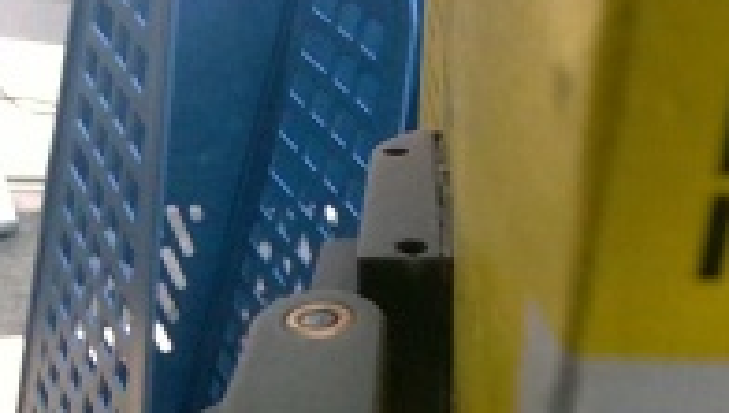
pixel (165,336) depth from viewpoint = 0.401 meters
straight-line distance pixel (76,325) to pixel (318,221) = 0.096 meters
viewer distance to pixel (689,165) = 0.039 meters
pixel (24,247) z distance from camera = 1.540 meters
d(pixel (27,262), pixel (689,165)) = 1.588 meters
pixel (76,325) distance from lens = 0.309 meters
